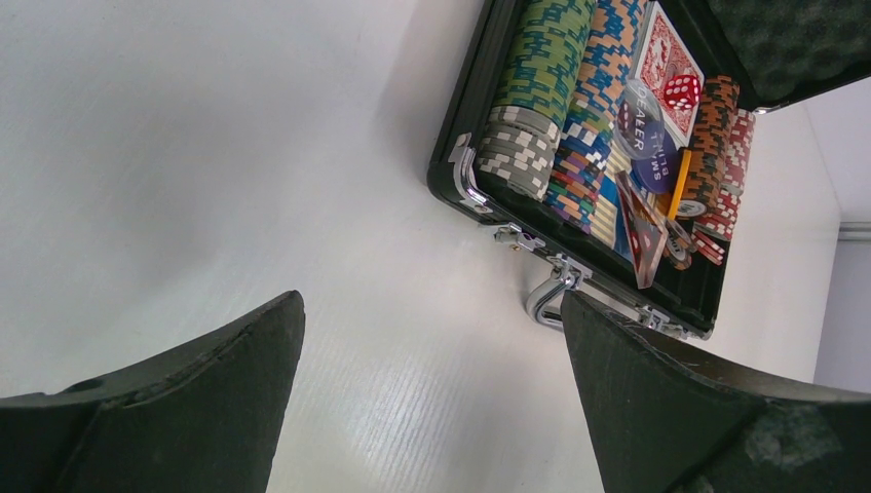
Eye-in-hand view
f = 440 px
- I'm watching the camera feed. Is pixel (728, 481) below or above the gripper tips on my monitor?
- below
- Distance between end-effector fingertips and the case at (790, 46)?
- around 0.374m
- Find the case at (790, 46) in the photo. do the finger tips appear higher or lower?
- lower
